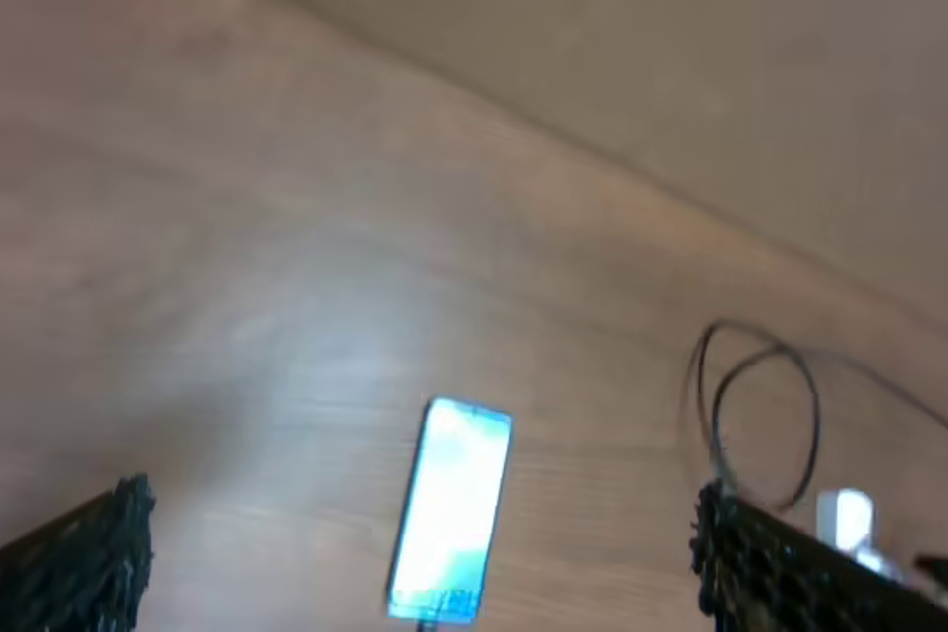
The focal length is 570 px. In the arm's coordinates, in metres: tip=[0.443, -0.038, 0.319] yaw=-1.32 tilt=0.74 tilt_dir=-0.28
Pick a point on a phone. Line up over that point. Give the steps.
Phone: pixel (441, 555)
Where the gripper would land: (227, 435)
Gap right in the picture ~ 0.160 m
Gap up in the picture ~ -0.090 m
Picture right, in the arm's axes = (cos(yaw), sin(yaw)) = (cos(-1.32), sin(-1.32)) = (0.248, -0.969)
Picture up, in the arm's axes = (-sin(yaw), cos(yaw)) = (0.969, 0.248)
Move = gap right * picture right + gap up * picture up = 0.160 * (0.248, -0.969) + (-0.090) * (0.969, 0.248) = (-0.048, -0.177) m
New position = tip + move = (0.443, -0.038) + (-0.048, -0.177) = (0.395, -0.215) m
Length of the move = sqrt((-0.048)**2 + (-0.177)**2) = 0.183 m
Already lined up (within 0.02 m)? 0.183 >= 0.02, so no
